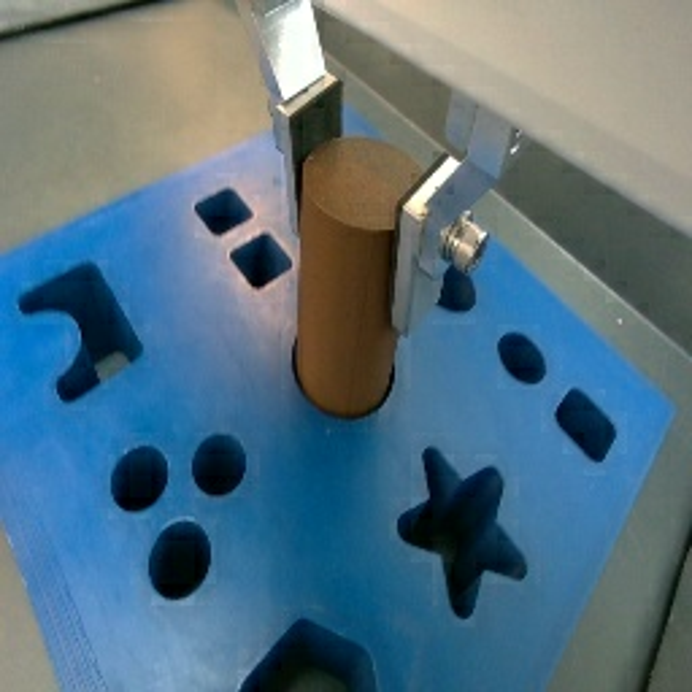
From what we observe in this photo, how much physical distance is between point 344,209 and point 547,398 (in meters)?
0.120

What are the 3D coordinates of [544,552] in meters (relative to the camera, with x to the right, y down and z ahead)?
(0.074, 0.056, 0.150)

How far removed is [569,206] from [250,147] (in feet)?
0.763

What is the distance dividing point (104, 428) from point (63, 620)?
0.048 metres

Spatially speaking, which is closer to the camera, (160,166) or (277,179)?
(277,179)

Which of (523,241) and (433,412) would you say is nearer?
(433,412)

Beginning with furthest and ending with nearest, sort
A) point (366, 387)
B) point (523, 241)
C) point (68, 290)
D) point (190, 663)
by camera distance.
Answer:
point (523, 241) > point (68, 290) > point (366, 387) > point (190, 663)

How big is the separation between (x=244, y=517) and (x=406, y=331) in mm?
71

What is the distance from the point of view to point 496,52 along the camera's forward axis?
0.239 ft

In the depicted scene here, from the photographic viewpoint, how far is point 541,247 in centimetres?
31.8

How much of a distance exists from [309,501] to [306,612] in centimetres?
2.7

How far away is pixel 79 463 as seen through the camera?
14.3cm

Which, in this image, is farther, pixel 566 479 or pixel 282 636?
pixel 566 479

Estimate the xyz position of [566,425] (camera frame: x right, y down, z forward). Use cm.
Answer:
(10.8, 2.9, 19.9)

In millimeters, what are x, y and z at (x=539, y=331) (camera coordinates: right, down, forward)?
(97, -5, 203)

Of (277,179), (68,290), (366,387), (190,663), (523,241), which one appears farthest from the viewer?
(523,241)

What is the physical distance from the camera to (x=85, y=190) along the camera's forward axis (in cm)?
28.1

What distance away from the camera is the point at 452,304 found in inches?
9.09

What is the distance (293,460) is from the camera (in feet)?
0.506

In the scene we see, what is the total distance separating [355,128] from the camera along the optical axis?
0.262m

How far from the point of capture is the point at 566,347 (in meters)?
0.201

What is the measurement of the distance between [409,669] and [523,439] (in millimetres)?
84

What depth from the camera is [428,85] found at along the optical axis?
1.170 ft
